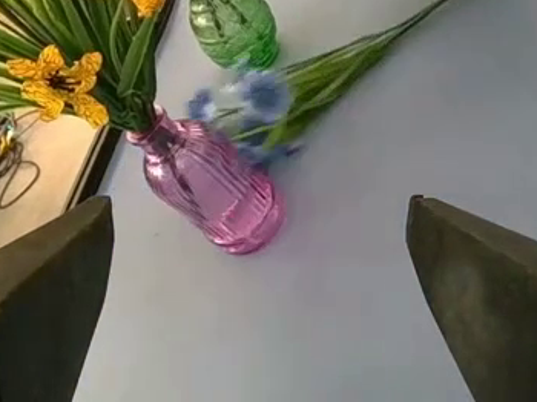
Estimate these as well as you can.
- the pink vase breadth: 2.3 inches
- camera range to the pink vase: 12.9 inches
